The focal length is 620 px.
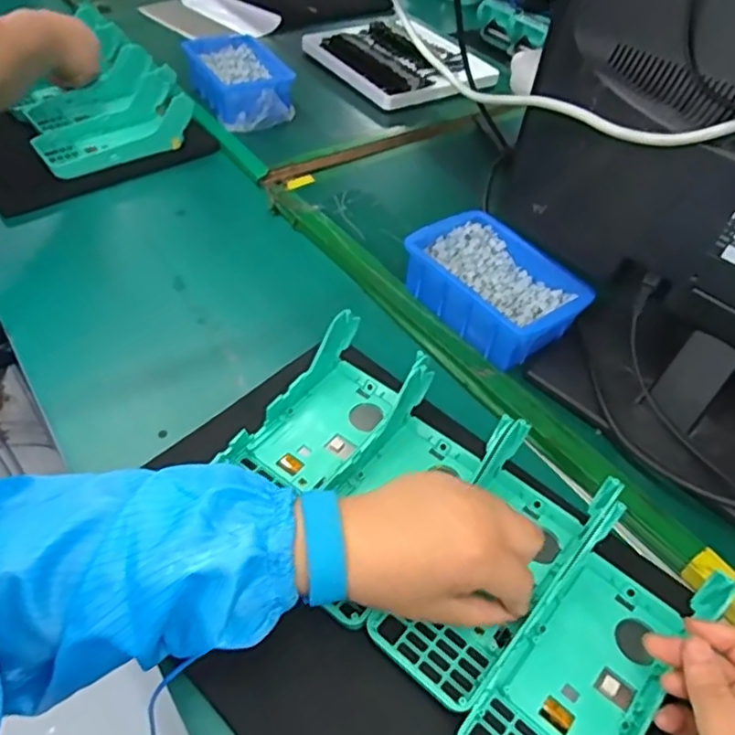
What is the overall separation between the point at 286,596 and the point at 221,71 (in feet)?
2.315

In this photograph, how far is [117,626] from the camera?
1.012 ft

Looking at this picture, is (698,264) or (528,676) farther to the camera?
(698,264)

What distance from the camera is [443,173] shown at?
2.591 feet

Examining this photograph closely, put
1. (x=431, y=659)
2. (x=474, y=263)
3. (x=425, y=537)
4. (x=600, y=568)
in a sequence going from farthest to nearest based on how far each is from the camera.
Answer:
(x=474, y=263), (x=600, y=568), (x=431, y=659), (x=425, y=537)

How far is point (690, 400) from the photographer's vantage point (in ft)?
1.500

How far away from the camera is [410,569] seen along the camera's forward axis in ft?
1.049

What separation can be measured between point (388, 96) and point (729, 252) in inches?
21.35

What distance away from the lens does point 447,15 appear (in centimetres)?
123.1

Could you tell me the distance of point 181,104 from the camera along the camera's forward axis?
2.318 feet

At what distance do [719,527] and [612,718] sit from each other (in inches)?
6.42

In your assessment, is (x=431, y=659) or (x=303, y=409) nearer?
(x=431, y=659)

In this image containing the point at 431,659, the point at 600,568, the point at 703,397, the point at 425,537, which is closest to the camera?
the point at 425,537

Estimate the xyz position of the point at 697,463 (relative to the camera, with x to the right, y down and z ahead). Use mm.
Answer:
(243, 71, 454)

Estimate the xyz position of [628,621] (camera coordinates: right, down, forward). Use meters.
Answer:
(0.160, 0.156, 0.378)

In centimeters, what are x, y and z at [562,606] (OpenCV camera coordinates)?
(12.1, 14.8, 38.2)

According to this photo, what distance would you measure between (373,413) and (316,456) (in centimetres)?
5.8

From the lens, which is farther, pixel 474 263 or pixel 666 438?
pixel 474 263

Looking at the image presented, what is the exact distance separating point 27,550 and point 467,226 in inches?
16.87

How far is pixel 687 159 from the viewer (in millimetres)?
411

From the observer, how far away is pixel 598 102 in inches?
17.63

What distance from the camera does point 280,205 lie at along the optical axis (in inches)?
25.84

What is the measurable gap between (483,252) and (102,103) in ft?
1.782
